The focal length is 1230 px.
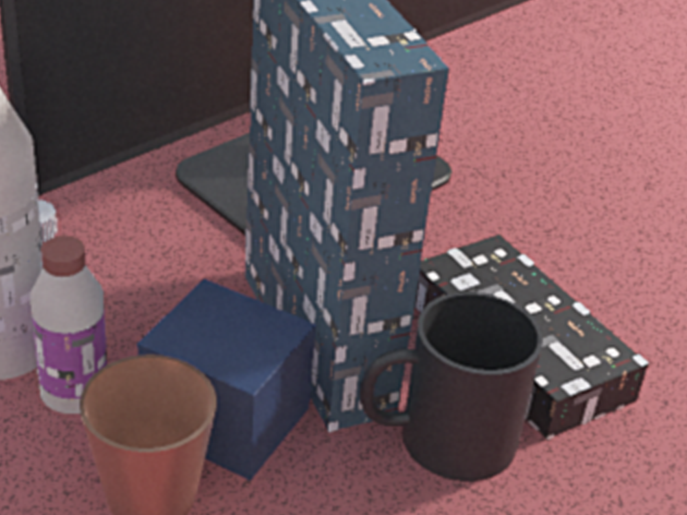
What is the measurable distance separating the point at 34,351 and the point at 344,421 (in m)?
0.239

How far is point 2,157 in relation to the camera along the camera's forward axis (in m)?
0.805

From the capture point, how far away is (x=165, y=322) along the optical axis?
0.853 meters

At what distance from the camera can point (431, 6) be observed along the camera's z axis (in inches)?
44.81

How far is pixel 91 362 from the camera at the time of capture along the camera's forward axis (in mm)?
870

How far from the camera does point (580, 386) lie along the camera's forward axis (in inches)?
35.50

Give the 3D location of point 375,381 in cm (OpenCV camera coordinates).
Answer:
(2.2, 8.4, 84.9)

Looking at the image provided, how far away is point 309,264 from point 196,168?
300 mm

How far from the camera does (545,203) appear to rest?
1148mm

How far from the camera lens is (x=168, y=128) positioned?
3.239 feet

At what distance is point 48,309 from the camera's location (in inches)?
32.84

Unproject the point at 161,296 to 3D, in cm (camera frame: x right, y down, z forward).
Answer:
(-14.9, 3.2, 100.4)

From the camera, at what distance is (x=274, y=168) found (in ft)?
2.966

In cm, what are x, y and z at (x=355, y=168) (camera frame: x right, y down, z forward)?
(0.7, -5.4, 75.8)
